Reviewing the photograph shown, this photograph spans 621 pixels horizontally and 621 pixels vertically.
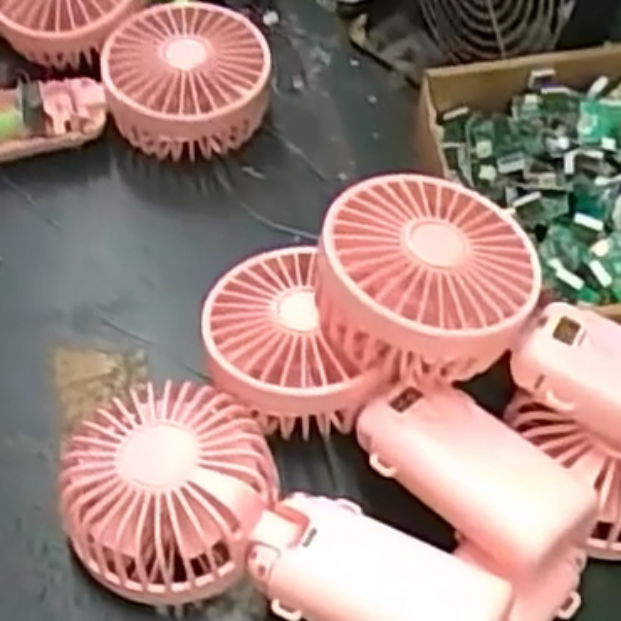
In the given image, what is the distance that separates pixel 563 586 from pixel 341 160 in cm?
26.3

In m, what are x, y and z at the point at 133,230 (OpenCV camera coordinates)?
(-0.092, -0.041, 0.551)

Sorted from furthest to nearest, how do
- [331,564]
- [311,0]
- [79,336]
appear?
[311,0] > [79,336] > [331,564]

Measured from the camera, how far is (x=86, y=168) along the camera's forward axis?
1.855 ft

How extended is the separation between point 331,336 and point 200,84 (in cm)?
17.7

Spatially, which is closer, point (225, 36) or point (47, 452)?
point (47, 452)

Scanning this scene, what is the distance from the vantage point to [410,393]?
0.442 m

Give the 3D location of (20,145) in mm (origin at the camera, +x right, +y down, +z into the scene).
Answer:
(-149, -85, 548)

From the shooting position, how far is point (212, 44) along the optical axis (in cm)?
56.5

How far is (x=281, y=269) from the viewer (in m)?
0.487

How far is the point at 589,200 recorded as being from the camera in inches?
19.88

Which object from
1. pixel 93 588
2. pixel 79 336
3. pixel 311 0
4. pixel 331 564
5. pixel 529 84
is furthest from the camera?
pixel 311 0

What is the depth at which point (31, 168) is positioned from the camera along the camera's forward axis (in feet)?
1.845

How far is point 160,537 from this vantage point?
0.410 meters

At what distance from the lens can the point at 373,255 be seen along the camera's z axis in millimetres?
430

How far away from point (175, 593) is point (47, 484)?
0.261ft

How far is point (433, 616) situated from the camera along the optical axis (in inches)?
15.00

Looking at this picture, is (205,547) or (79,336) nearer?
(205,547)

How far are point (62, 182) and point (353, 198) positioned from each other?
192mm

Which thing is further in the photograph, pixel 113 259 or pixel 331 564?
pixel 113 259

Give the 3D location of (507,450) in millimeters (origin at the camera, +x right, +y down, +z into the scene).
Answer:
(77, 55, 425)

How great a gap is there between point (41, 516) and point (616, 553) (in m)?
0.240

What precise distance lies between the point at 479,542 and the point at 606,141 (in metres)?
0.218
